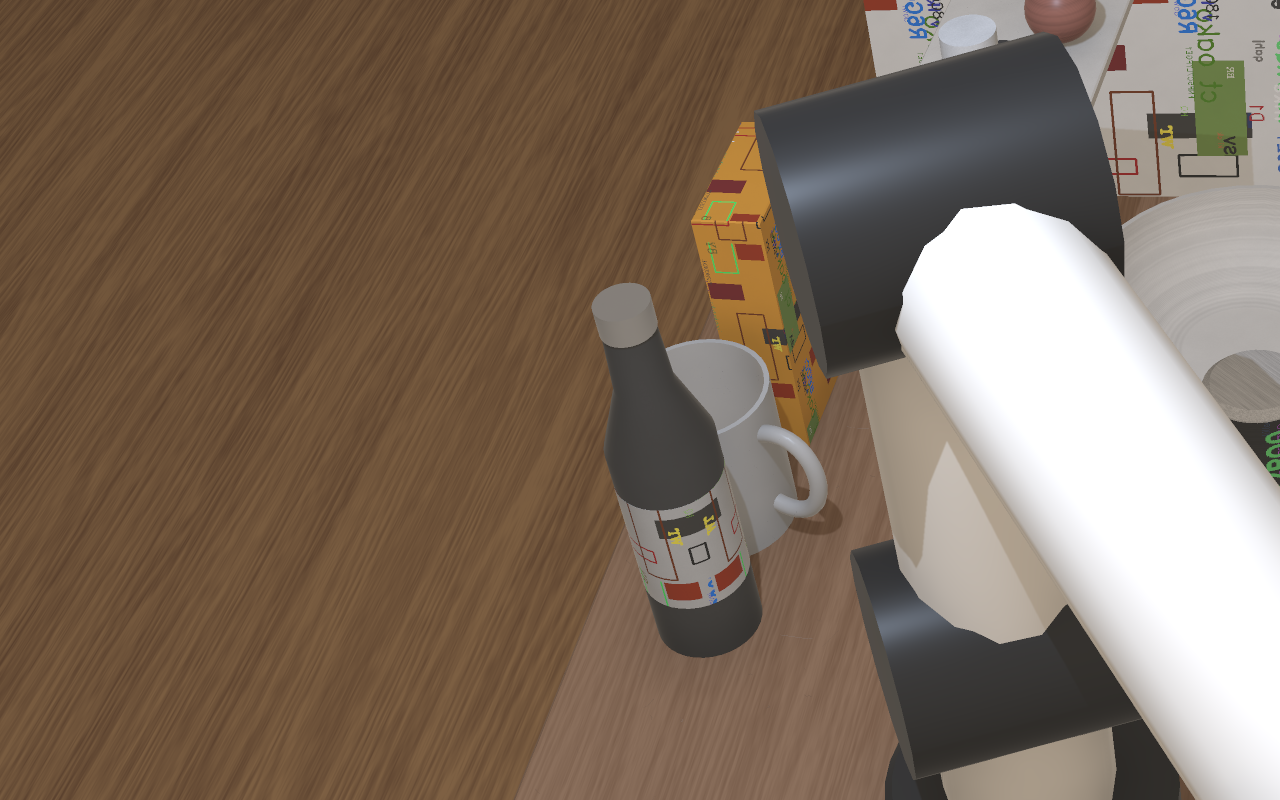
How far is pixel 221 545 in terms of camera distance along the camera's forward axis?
243.5cm

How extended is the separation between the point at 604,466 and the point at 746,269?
1168 millimetres

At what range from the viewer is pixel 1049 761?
996 mm

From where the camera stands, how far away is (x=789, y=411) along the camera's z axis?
1.310 m

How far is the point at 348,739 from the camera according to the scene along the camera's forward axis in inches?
85.72

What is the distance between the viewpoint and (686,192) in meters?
2.747

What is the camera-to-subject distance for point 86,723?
227.2 centimetres

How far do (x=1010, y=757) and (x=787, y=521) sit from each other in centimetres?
30.8

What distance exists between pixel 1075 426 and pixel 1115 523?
3.8 cm

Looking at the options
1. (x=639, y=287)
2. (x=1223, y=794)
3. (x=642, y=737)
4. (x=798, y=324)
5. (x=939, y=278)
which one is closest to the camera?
(x=1223, y=794)

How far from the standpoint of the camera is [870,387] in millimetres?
894

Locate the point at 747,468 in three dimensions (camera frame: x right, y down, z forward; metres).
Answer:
(0.060, 0.038, 1.230)

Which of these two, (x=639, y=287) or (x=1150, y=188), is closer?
(x=639, y=287)

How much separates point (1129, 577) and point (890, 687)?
10.37 inches

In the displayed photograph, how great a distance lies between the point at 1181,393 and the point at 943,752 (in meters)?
0.260

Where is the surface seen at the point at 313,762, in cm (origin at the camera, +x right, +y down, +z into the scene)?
(-32.0, 35.6, 216.4)

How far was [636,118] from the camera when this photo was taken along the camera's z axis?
289.6 centimetres

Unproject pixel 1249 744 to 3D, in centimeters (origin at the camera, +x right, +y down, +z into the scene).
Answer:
(19.3, 10.9, 69.7)

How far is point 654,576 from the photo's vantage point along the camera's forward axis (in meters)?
1.184

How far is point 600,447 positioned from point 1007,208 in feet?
5.356

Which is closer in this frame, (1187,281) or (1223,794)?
(1223,794)

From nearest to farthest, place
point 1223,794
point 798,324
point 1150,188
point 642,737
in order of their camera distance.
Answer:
point 1223,794 → point 642,737 → point 798,324 → point 1150,188
